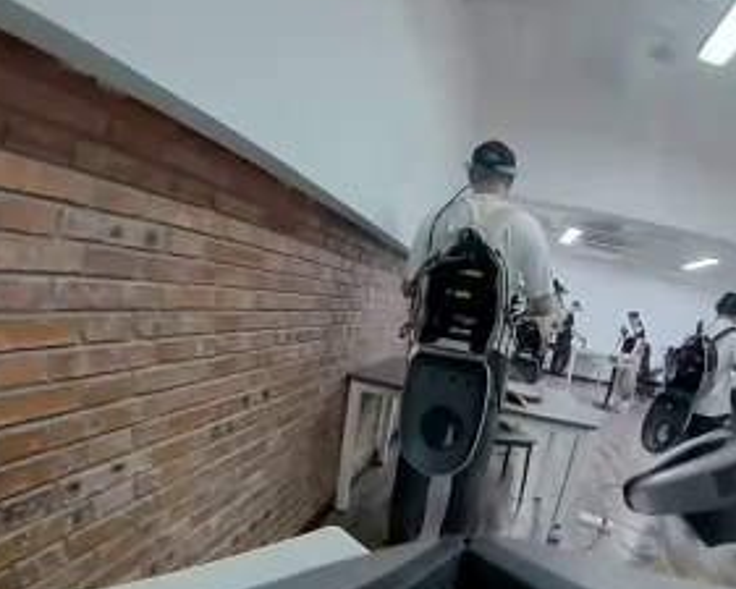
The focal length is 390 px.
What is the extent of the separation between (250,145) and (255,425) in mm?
831

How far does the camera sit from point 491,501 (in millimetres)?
2196

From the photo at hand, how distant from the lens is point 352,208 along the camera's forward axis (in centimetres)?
138.7

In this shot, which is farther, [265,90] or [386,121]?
[386,121]

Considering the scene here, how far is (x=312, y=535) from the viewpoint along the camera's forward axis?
1.969 feet

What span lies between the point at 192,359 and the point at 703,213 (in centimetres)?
352.7

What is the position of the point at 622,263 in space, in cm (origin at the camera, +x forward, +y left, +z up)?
(452.1, -328.0, 49.6)

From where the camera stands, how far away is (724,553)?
4.765ft

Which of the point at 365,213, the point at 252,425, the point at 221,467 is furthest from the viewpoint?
the point at 365,213

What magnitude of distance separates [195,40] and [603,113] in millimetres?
3102

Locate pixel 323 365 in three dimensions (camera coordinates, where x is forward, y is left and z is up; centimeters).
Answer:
(167.4, 19.2, -29.5)

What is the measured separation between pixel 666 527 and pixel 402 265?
2507 millimetres

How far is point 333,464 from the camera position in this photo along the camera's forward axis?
6.275ft

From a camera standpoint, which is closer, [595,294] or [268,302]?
[268,302]

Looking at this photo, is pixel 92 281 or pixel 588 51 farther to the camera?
pixel 588 51

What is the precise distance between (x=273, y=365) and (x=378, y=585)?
128.5 centimetres

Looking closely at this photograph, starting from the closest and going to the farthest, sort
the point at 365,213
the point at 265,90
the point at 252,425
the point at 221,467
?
the point at 265,90 < the point at 221,467 < the point at 252,425 < the point at 365,213

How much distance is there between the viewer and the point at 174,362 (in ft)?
2.940

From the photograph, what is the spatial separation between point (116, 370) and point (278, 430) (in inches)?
29.28

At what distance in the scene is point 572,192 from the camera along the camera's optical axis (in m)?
2.865

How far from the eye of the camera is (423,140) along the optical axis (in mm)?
1995

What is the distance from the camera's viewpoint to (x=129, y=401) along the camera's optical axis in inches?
30.63

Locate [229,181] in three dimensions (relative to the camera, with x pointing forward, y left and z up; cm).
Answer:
(99.7, 35.0, 28.3)
